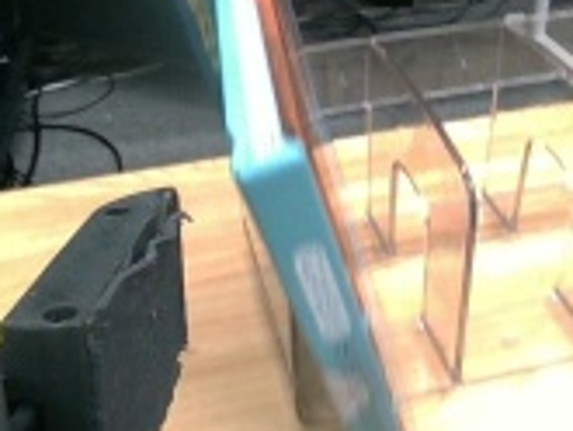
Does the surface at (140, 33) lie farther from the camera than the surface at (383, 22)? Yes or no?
No
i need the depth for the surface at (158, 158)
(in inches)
67.2 inches
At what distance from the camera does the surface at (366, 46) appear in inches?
15.8 inches
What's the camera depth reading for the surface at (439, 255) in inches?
14.1 inches
